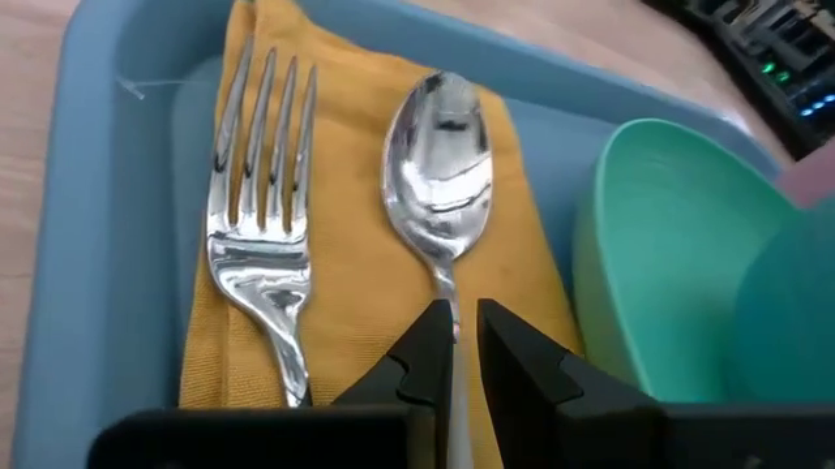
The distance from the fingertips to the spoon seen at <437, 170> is 2 inches.
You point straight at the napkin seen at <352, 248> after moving 1 inch left and 0 inches up.
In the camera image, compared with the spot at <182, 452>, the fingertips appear higher.
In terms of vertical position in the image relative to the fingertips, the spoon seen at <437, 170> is further up.
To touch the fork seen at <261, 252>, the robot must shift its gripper 2 inches left, 1 inch up and 0 inches forward.
